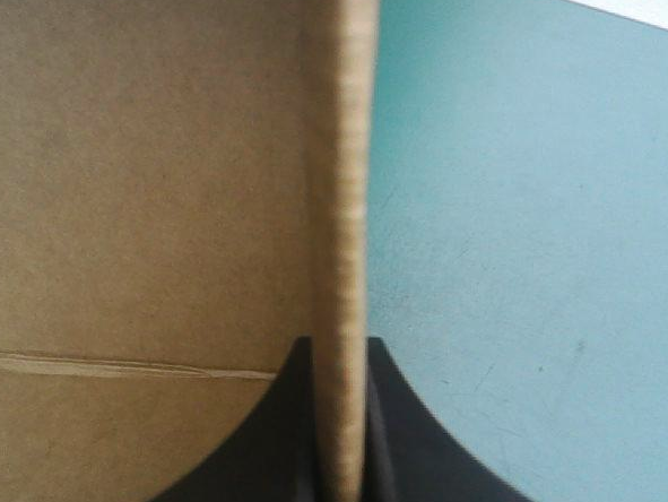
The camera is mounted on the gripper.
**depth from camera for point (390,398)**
3.7 in

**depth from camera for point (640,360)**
17.3 in

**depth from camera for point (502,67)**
21.7 in

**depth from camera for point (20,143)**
6.6 in

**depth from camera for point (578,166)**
19.9 in

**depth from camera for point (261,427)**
3.3 in

